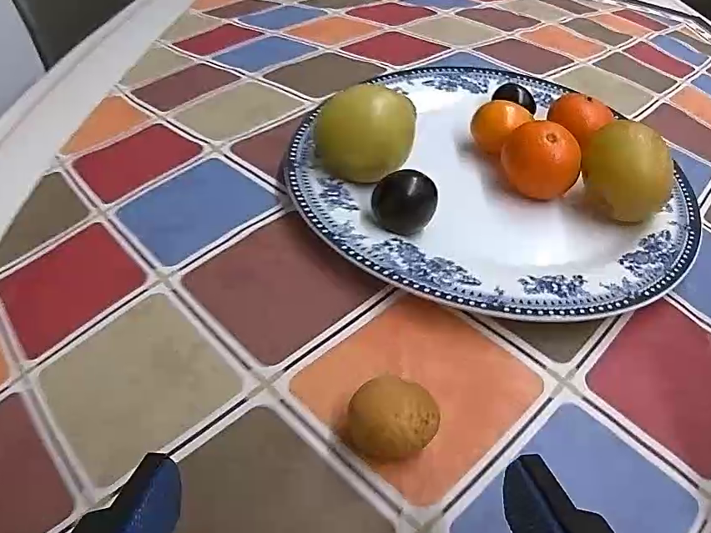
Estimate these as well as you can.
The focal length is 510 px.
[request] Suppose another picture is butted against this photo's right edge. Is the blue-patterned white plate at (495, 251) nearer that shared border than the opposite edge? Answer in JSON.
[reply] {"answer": "yes"}
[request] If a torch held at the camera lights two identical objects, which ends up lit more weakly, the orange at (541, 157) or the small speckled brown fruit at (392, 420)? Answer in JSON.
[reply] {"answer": "the orange"}
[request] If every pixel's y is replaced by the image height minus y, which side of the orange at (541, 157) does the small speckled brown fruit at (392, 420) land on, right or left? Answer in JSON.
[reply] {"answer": "left"}
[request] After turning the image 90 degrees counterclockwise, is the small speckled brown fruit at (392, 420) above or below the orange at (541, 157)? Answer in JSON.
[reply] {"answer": "below"}
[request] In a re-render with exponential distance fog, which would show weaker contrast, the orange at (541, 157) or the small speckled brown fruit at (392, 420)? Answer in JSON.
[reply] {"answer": "the orange"}
